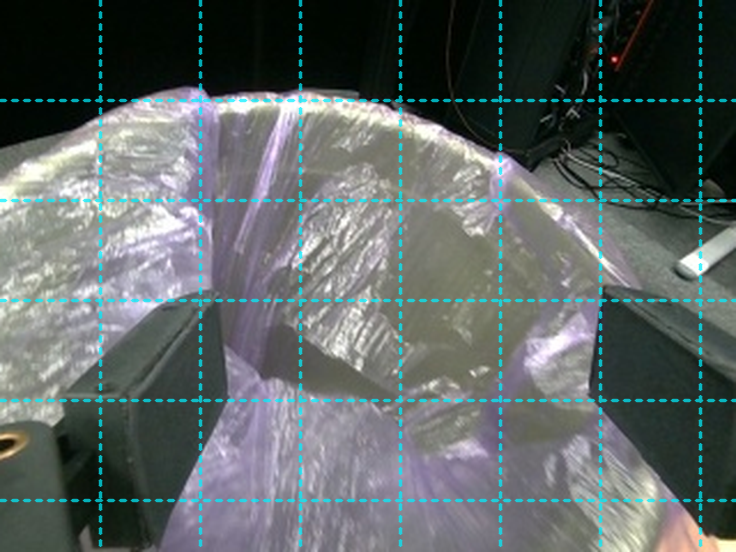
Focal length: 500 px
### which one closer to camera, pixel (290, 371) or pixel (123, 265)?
pixel (123, 265)

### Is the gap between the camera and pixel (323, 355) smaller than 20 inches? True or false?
true

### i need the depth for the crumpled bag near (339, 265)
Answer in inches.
8.3 inches

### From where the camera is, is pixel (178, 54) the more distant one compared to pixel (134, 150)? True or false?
true

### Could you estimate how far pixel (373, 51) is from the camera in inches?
62.9 inches

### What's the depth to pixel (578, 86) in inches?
67.7 inches

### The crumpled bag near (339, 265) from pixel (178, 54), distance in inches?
52.5 inches

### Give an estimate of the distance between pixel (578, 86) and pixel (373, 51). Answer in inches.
28.4 inches

